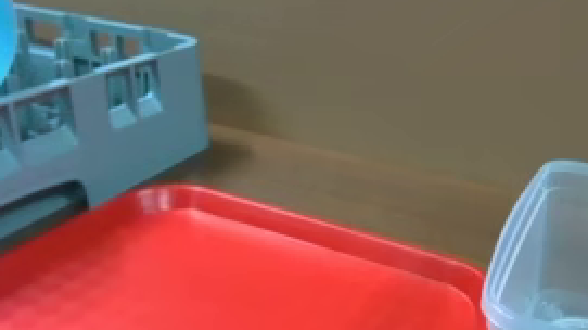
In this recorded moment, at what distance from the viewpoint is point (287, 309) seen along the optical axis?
17.27 inches

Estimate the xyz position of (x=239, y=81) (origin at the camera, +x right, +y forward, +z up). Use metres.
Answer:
(-0.049, 0.715, 0.082)

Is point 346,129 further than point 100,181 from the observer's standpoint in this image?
Yes

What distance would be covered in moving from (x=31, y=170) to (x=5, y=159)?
0.74 inches

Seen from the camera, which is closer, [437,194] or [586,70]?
[586,70]

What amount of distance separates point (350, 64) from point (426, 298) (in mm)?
268

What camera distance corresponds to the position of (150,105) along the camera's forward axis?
61.5cm

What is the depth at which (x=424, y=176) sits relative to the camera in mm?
628

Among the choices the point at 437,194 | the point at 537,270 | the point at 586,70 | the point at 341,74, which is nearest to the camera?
the point at 537,270

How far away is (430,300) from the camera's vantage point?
444 millimetres

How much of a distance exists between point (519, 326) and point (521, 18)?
0.353 m

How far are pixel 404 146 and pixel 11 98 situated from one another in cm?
32.1

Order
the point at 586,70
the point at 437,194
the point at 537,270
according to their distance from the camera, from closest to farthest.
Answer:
the point at 537,270 → the point at 586,70 → the point at 437,194

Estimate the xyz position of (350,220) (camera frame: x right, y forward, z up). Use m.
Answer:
(0.046, 0.552, -0.043)

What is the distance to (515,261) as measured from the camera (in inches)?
11.88

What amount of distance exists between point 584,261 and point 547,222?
4.5cm

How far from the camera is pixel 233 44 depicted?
70.2cm

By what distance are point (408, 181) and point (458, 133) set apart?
0.202 feet

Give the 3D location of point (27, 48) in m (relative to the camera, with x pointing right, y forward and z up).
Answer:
(-0.260, 0.759, 0.115)

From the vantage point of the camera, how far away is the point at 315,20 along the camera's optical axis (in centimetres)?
64.7

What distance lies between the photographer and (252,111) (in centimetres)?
72.0

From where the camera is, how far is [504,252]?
0.306 m
